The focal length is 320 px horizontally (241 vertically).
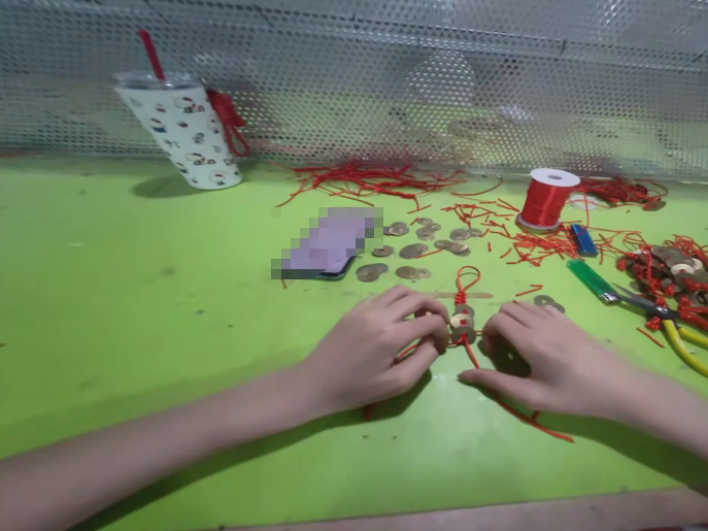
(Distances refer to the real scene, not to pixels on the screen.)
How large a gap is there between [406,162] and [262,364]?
0.479 meters

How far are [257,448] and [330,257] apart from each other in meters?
0.223

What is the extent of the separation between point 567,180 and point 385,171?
0.330 metres

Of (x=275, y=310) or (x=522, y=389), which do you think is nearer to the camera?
(x=522, y=389)

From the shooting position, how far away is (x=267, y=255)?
443 millimetres

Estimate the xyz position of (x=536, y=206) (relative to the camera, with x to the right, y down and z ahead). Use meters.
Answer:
(0.244, -0.108, 0.394)

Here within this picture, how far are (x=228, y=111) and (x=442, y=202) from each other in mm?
336

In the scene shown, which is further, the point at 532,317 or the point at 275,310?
the point at 275,310

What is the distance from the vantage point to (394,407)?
25.9 centimetres

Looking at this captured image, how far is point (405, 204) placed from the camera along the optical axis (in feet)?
1.650

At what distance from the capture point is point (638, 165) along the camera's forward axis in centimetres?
55.6

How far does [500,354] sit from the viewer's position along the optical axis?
0.260m

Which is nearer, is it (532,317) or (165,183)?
(532,317)

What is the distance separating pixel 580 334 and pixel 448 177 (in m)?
0.455

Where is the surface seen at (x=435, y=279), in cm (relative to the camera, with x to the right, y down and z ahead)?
(8.8, 2.2, 36.2)

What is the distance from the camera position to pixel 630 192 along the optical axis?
458 millimetres

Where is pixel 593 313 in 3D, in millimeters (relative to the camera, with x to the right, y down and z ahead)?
(241, 71, 286)

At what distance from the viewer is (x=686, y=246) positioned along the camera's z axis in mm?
320

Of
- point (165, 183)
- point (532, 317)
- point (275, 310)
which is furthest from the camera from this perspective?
point (165, 183)

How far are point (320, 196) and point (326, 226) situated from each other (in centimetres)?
10.8

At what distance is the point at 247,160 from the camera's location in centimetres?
64.3

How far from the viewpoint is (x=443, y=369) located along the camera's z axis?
275mm

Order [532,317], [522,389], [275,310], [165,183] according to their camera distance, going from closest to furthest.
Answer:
[522,389], [532,317], [275,310], [165,183]
